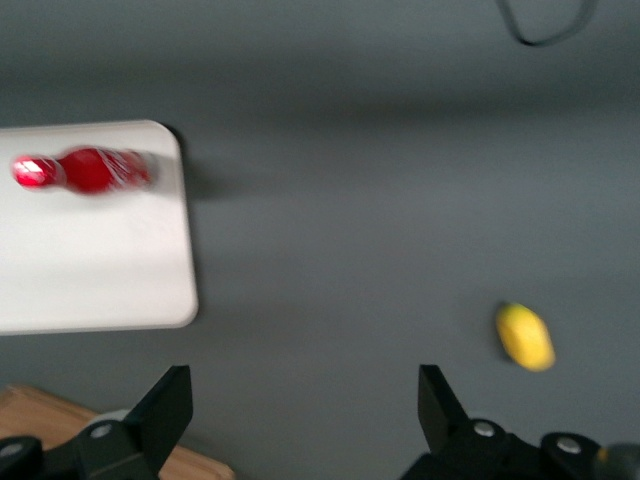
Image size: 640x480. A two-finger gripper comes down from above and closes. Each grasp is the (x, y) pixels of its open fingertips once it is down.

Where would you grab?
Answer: [[493, 340], [547, 330]]

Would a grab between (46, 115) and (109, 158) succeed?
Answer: No

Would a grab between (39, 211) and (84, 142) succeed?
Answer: Yes

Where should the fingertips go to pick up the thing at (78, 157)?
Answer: [[64, 145], [68, 200]]

